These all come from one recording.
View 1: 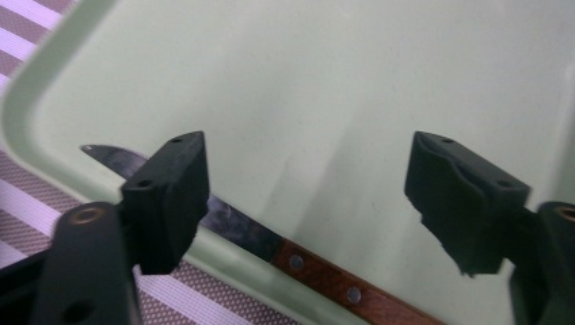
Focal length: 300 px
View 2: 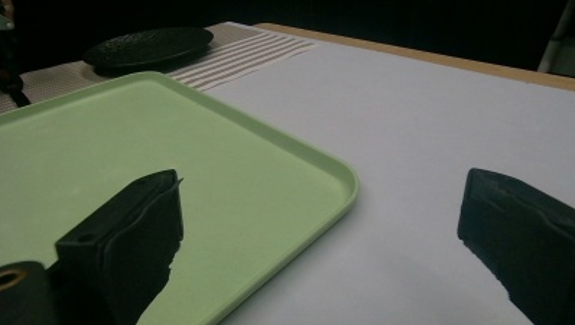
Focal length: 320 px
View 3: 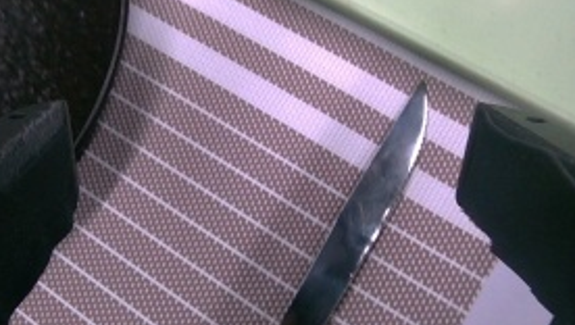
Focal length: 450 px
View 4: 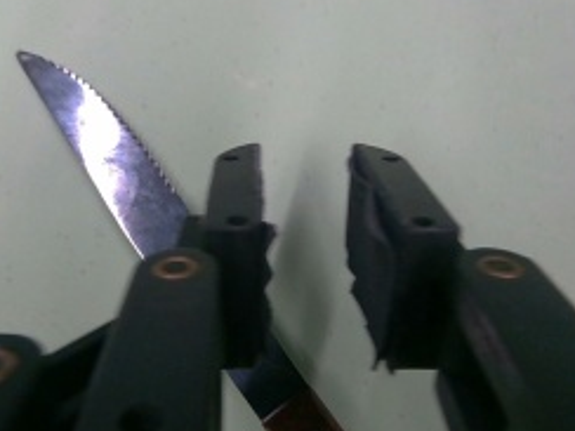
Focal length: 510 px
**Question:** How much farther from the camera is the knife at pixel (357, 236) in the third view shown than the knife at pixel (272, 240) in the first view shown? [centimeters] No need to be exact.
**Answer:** 3 cm

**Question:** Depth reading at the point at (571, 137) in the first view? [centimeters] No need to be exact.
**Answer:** 15 cm

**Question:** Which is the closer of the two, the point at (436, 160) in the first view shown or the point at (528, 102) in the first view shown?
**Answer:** the point at (436, 160) in the first view shown

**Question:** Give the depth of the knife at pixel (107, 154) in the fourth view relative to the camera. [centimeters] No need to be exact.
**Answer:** 13 cm

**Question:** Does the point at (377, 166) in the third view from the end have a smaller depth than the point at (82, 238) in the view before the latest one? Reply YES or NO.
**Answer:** NO

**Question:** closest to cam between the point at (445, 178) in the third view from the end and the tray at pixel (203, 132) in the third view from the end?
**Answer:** the point at (445, 178) in the third view from the end

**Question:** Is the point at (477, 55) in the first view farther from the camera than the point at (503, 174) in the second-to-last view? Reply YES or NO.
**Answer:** YES

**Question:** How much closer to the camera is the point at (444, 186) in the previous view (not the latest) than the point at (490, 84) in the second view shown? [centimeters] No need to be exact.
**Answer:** 19 cm

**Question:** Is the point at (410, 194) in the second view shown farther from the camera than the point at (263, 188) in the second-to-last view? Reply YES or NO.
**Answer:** YES

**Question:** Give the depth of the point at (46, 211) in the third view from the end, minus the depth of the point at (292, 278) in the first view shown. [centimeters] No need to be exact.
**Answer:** 10 cm

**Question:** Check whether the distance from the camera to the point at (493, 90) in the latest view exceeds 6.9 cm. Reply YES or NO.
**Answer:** YES

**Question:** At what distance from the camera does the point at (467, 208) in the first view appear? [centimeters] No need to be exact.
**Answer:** 8 cm

